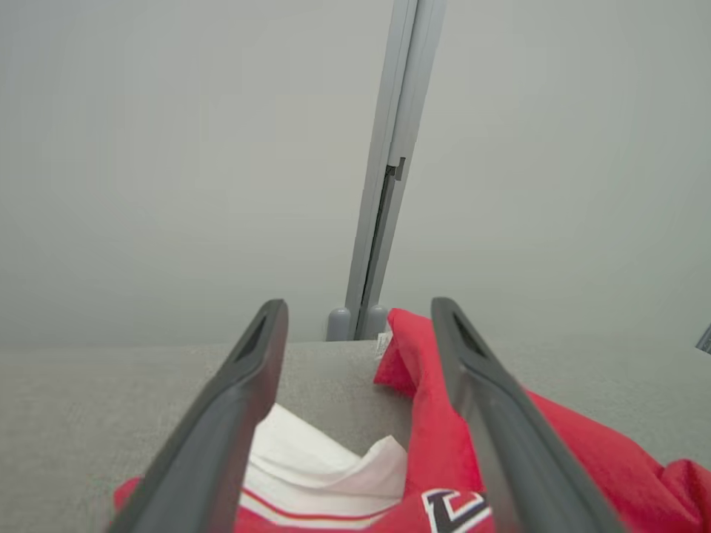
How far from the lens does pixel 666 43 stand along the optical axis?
43.7 cm

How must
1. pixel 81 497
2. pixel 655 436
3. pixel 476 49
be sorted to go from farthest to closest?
pixel 476 49, pixel 655 436, pixel 81 497

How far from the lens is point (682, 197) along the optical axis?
0.590 m

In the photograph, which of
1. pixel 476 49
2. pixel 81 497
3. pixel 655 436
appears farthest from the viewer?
pixel 476 49

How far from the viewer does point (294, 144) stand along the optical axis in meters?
0.421

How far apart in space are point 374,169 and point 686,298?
77.4 centimetres

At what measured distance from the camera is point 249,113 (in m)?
0.396

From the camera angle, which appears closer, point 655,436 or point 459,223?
point 655,436

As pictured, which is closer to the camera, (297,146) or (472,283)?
(297,146)

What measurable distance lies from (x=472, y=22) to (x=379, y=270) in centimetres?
32.2

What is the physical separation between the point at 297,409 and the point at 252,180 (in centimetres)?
27.7

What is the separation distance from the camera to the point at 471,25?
381 mm

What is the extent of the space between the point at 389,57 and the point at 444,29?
66 millimetres

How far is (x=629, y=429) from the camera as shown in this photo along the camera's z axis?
0.302 meters

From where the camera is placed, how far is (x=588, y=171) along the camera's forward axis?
0.518 meters

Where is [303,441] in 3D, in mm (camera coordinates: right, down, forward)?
(-32, 110, 233)

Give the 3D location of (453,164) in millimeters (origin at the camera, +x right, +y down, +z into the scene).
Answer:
(127, -131, 470)

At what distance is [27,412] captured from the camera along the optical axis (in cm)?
23.3

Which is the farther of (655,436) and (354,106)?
(354,106)

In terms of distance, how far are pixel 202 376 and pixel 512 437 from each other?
0.881ft

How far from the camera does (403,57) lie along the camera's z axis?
0.386m

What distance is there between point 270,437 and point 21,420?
154 millimetres

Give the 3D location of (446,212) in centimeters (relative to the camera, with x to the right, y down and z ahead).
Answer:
(12.6, -7.4, 50.8)
